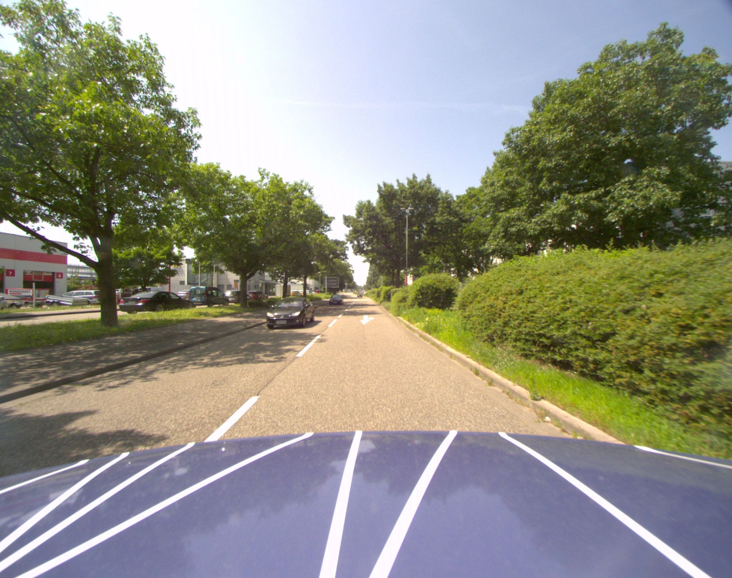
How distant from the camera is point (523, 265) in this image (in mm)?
6867

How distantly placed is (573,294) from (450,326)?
4.96 m

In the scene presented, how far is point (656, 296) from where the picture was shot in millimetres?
3397

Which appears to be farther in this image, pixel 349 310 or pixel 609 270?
pixel 349 310

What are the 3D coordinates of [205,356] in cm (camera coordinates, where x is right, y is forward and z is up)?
(-450, 769, -189)

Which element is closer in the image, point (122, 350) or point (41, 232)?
point (122, 350)

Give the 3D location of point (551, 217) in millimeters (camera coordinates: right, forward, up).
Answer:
(10136, 15603, 3932)

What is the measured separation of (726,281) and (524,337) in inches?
93.5

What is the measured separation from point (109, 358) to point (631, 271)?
35.4 feet

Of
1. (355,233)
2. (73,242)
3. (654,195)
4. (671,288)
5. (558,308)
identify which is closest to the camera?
(671,288)

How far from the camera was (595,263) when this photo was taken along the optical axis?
5293 millimetres

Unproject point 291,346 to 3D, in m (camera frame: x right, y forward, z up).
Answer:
(-2.38, 8.81, -1.82)

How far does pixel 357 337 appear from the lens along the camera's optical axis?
32.9ft

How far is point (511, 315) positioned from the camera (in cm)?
545

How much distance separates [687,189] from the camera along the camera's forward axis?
580 inches

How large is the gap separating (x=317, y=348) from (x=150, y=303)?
44.5 ft

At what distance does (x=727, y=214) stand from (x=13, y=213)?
30.2 metres

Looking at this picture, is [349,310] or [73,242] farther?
[349,310]

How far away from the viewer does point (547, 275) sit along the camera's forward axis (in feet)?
18.5

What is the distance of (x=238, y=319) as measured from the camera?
50.7ft

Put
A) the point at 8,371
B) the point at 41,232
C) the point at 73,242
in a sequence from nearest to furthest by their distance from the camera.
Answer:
the point at 8,371 < the point at 41,232 < the point at 73,242

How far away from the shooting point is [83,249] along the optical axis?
1038 cm

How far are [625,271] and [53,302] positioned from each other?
108 ft
